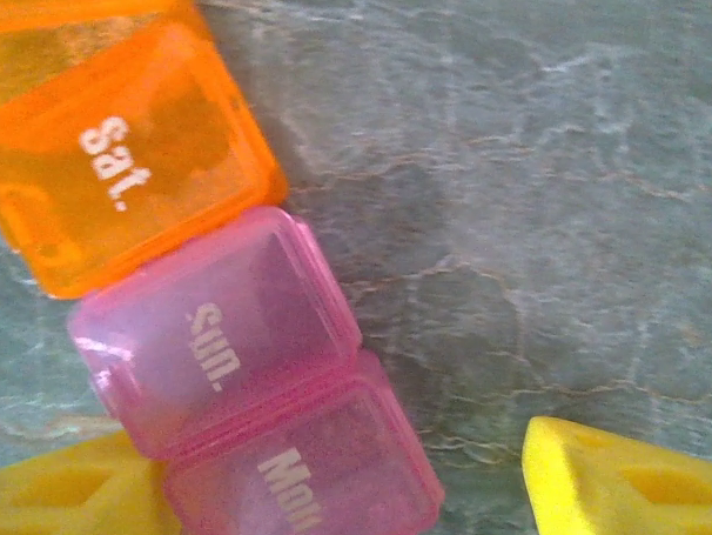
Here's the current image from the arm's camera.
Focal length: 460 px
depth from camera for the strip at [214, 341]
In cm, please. 7.1 centimetres.
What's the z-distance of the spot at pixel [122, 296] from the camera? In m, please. 0.070 metres.
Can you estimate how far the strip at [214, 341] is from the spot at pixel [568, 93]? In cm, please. 7.8 centimetres.
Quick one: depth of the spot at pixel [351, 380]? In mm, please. 74 millimetres.
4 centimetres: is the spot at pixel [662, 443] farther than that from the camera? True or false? True.
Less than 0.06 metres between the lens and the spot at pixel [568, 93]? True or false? False.
